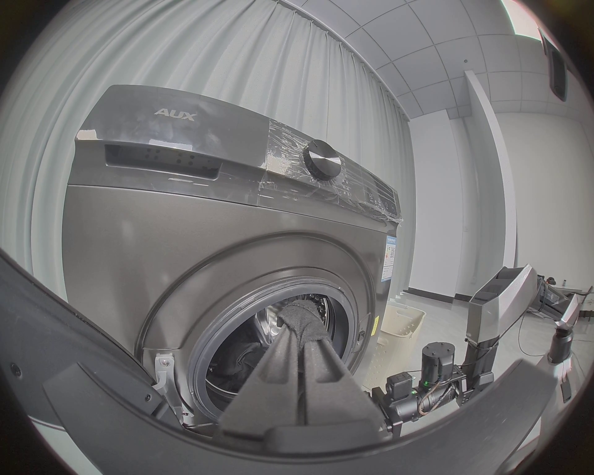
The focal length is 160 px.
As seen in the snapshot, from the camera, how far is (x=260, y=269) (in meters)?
0.20

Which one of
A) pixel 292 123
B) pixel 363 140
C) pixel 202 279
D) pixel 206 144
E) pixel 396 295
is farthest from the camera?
pixel 396 295

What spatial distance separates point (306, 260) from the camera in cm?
23.5

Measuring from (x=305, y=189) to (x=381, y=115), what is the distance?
2.15m

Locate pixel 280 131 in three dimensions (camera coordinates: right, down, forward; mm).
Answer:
(-23, -140, 191)

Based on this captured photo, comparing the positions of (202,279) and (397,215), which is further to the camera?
(397,215)

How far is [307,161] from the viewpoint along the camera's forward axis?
0.20 metres

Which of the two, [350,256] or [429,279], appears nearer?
[350,256]

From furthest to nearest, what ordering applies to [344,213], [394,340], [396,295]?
[396,295] → [394,340] → [344,213]

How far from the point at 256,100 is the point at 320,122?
18.39 inches

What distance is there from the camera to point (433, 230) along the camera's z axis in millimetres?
1936

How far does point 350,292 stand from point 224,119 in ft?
1.14

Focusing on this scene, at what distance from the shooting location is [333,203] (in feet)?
0.79

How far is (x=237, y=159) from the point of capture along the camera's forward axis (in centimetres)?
15.2

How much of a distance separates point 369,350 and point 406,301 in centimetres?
203.7

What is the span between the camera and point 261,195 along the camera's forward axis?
178 millimetres

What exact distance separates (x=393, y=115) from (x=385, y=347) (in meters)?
2.73

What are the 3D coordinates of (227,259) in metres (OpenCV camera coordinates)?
(-0.078, 0.026, 0.171)

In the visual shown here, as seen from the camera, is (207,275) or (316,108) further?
(316,108)

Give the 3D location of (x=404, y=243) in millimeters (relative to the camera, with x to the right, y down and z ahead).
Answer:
(1408, 87, 1876)

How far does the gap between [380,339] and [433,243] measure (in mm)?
2181

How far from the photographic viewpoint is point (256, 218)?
0.586ft

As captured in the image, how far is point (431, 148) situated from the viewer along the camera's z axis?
76.17 inches
